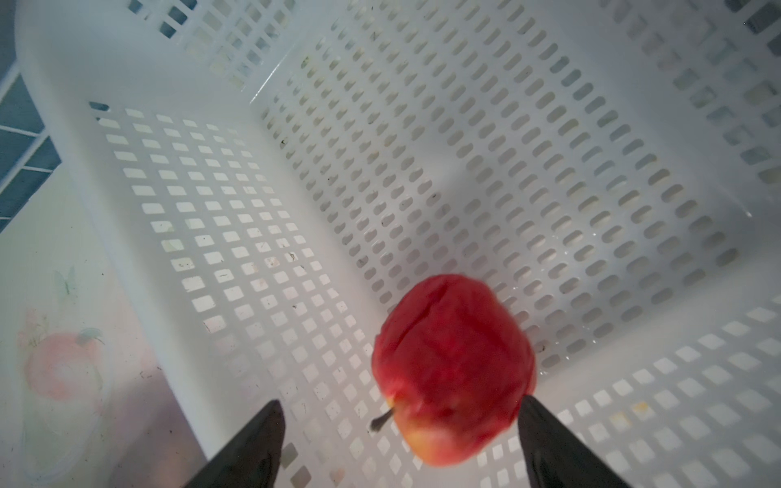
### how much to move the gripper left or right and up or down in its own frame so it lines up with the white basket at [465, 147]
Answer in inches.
1.7 inches to the right; 2.6 inches up

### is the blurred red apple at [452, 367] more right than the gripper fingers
yep

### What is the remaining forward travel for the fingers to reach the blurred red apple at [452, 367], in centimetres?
2.5 centimetres

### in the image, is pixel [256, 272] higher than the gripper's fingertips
yep

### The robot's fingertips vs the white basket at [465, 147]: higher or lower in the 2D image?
lower

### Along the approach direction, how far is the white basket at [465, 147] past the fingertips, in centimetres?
11.6 centimetres

